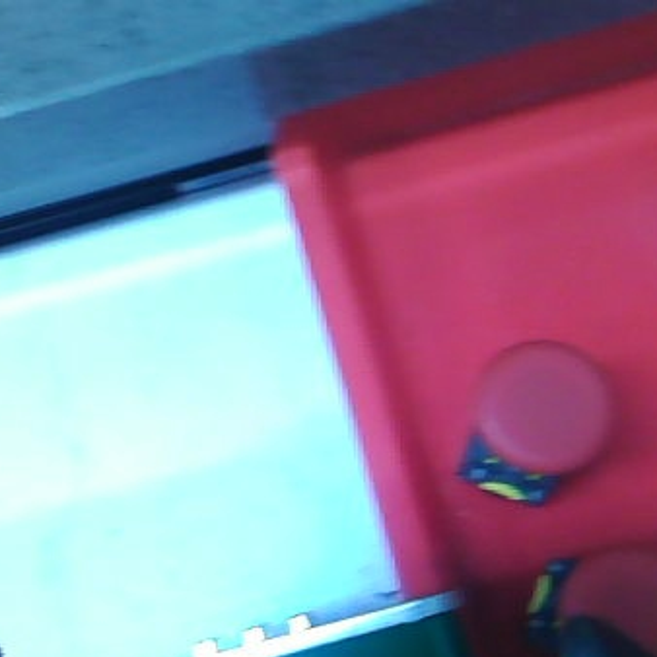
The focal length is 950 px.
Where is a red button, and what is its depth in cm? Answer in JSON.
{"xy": [545, 403], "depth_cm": 25.7}
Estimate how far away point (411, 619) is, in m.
0.26
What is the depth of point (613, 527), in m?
0.32
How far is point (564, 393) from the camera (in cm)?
25.7
